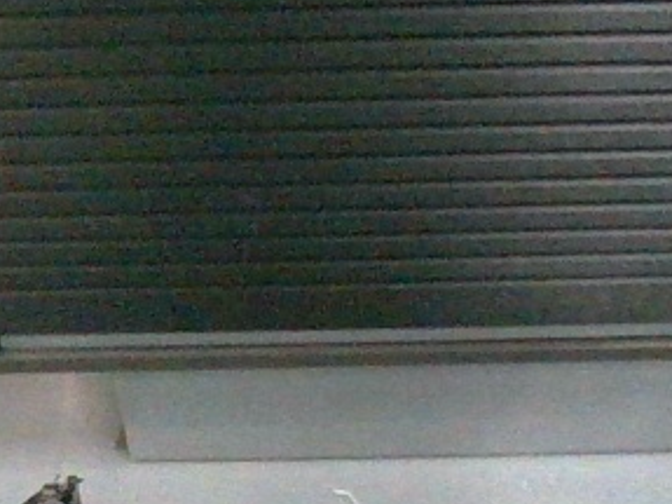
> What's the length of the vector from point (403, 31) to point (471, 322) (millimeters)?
253
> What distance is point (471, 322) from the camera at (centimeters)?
79.1
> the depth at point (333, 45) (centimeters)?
68.6
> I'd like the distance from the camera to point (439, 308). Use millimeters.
787
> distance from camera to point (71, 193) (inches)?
29.5
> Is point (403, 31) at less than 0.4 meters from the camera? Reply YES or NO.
NO
